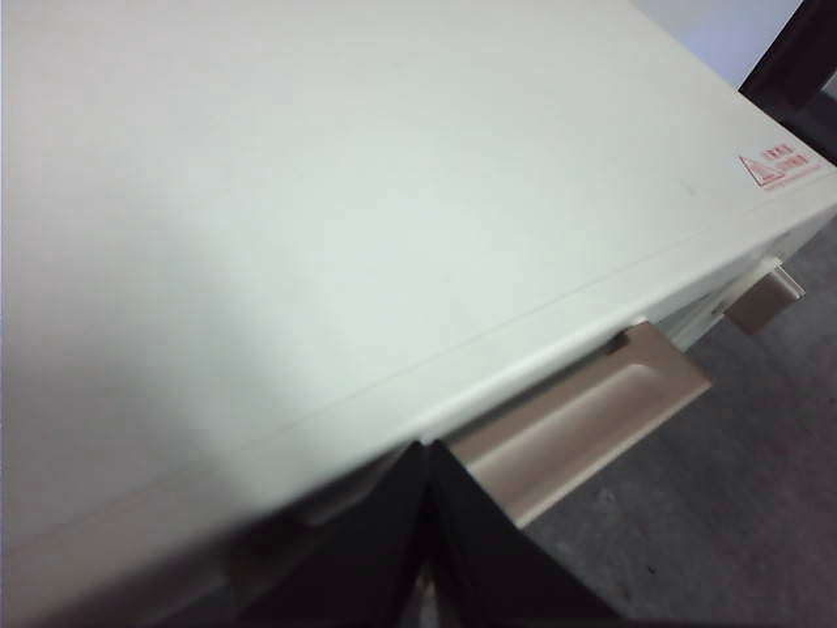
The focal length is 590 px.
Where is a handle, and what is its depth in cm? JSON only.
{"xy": [589, 419], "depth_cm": 14.8}
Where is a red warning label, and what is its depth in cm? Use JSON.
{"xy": [780, 164], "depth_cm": 23.3}
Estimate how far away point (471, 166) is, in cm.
17.7
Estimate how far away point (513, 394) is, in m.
0.146
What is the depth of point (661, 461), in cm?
39.2
